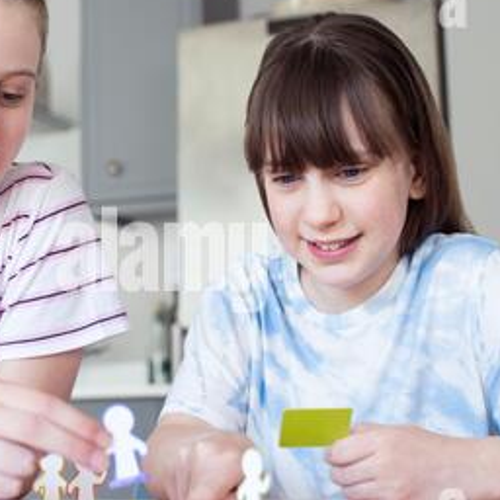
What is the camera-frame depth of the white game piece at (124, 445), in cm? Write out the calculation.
Edge pixels: (119, 403), (129, 486)
True size across the line of sight ≈ 5.8 cm
Apparent size = √((129 − 119)² + (486 − 403)²) = 84 px
Focal length ≈ 1130 px
Depth = focal length × true size / apparent size = 1130 × 5.8 / 84 = 78.0 cm
